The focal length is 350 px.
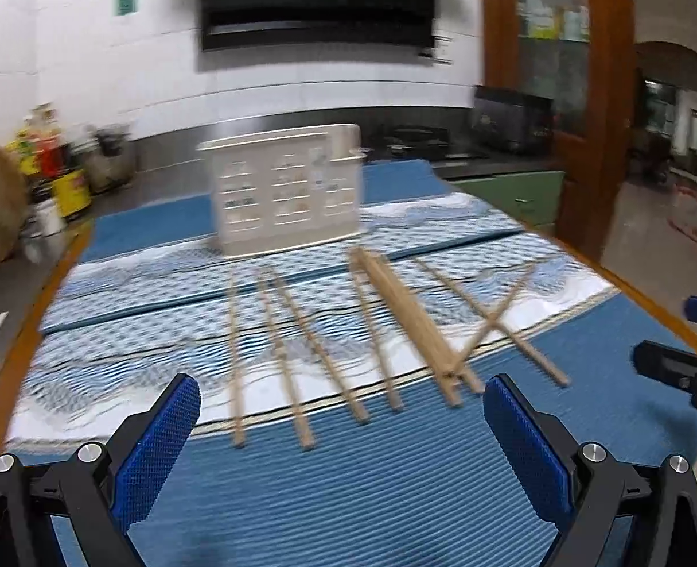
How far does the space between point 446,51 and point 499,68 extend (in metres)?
0.264

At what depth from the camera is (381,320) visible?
1.081 feet

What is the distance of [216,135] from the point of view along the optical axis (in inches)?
42.92

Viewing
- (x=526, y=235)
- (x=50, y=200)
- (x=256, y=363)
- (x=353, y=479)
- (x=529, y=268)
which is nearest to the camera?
(x=353, y=479)

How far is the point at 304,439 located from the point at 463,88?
161.5 cm

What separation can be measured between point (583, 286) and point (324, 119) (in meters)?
1.107

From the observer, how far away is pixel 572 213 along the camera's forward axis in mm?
1173

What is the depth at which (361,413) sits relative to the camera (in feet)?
0.783

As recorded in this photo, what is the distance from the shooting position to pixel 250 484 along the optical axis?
0.632ft

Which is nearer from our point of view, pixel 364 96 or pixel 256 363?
pixel 256 363

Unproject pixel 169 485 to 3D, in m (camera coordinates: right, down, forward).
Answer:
(-0.117, 0.134, 0.185)

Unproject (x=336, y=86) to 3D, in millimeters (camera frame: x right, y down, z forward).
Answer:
(-42, -738, 1184)

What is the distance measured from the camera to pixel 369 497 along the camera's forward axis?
0.187 metres

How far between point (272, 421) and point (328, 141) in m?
0.310

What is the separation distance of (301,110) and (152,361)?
3.765 feet

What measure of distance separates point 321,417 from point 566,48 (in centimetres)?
153.8

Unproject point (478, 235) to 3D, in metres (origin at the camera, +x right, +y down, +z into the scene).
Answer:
(0.180, -0.066, 0.464)

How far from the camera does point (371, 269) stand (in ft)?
1.294

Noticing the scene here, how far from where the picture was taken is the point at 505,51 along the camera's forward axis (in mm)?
1220

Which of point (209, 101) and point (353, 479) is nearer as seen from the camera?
point (353, 479)

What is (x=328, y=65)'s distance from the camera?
1132 mm

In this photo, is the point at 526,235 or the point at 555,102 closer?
the point at 526,235

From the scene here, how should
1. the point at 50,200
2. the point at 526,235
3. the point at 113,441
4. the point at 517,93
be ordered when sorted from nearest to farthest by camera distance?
1. the point at 113,441
2. the point at 526,235
3. the point at 50,200
4. the point at 517,93
